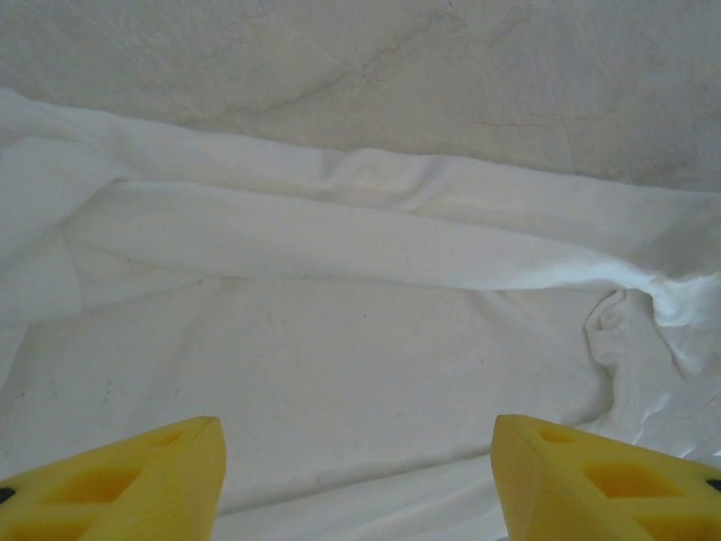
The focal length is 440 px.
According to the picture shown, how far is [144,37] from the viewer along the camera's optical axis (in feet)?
0.568

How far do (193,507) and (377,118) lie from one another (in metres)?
0.194

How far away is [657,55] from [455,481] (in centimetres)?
34.1

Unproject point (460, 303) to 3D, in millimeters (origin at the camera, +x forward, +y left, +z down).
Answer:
(262, -63, 19)

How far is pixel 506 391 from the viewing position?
0.288 metres

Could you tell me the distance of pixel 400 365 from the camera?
24.6 centimetres

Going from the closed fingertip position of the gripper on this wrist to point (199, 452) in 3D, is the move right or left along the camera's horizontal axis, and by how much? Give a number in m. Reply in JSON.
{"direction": "left", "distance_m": 0.029}

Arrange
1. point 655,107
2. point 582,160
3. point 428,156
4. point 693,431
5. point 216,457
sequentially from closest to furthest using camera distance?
point 216,457 < point 428,156 < point 582,160 < point 655,107 < point 693,431

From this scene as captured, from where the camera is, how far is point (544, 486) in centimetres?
7.0

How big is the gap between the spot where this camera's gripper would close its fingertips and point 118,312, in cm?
13.0

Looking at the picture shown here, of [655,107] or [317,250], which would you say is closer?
[317,250]

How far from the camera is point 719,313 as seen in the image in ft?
1.267

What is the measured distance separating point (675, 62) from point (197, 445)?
42.9cm

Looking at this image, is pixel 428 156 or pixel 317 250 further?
pixel 428 156

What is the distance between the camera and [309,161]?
8.25 inches

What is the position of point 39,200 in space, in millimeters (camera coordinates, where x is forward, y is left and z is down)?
(163, 117, -27)

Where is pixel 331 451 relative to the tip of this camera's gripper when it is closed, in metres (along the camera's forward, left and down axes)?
(0.139, 0.012, 0.059)

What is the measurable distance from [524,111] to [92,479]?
0.282 meters

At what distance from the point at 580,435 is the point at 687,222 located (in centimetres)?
38.9

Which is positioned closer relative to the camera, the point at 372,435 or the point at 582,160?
the point at 372,435

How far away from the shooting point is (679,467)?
0.220 feet

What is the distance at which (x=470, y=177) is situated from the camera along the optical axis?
0.256 metres

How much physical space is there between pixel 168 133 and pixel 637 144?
0.327 meters

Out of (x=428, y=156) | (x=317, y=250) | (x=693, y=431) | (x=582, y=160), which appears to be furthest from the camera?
(x=693, y=431)

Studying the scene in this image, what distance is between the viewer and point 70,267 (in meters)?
0.169

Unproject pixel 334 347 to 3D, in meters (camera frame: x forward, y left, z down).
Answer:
(0.225, 0.010, 0.038)

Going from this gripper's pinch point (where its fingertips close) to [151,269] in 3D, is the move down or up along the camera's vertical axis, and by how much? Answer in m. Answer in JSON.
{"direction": "up", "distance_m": 0.036}
